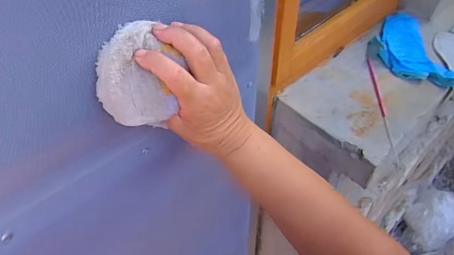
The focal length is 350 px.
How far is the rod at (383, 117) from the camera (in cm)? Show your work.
Endpoints: (368, 57), (397, 166)
Physical size ≈ 21.7 cm
Size in pixels = sqrt((397 - 368)^2 + (166 - 57)^2) = 113 px
Distance from the camera = focal length * physical size / size in pixels = 350 * 21.7 / 113 = 67.2 cm
